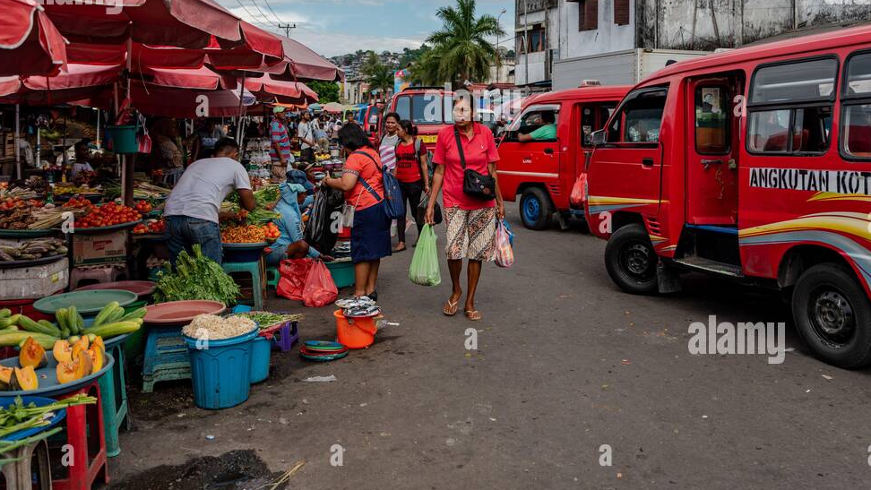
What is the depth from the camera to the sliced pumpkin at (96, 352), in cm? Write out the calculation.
Edges: (95, 336), (97, 372)
Real size parallel to the image plane ~ 19.5 cm
Apparent size = sqrt((97 - 95)**2 + (372 - 336)**2) = 36 px
Focal length ~ 700 px
Depth = focal length * real size / apparent size = 700 * 19.5 / 36 = 379.2 cm
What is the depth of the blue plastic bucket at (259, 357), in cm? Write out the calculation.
Edges: (260, 335), (257, 384)
Real size parallel to the image plane ~ 36.8 cm
Apparent size = sqrt((260 - 257)**2 + (384 - 335)**2) = 49 px
Depth = focal length * real size / apparent size = 700 * 36.8 / 49 = 525.7 cm
